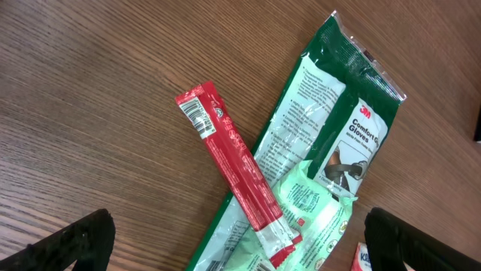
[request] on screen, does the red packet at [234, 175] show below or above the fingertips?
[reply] Above.
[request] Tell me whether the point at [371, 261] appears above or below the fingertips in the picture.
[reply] Below.
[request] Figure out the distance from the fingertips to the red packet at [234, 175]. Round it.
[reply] Approximately 4 in.
